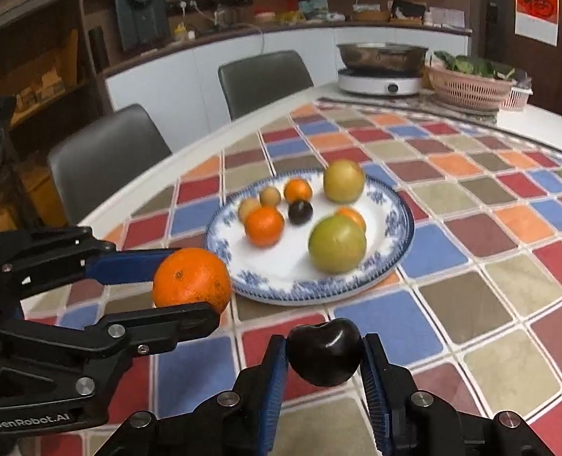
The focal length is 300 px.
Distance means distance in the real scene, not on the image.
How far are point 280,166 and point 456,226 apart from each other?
0.886ft

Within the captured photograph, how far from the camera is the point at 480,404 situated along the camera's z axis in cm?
14.1

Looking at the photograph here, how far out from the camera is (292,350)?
10.8 cm

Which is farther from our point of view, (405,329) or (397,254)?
(397,254)

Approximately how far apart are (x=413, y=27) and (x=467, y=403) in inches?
78.80

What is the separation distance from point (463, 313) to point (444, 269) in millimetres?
51

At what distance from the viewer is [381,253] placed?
0.258 meters

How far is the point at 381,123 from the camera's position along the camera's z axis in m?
0.556

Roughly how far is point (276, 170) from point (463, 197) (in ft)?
0.870

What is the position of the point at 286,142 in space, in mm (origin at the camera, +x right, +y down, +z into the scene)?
(7, -156, 530)

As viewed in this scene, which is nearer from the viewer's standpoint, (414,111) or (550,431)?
(550,431)

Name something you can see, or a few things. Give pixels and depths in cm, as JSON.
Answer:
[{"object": "dark plum", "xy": [324, 353], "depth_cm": 10.0}]

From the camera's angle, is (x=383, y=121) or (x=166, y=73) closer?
(x=383, y=121)

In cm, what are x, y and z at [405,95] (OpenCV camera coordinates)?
(33.0, -37.9, 72.2)

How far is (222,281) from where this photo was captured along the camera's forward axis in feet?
0.452

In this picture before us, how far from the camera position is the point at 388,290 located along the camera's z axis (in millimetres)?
237

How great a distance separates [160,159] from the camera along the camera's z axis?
89.4cm

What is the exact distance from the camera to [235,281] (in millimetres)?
258
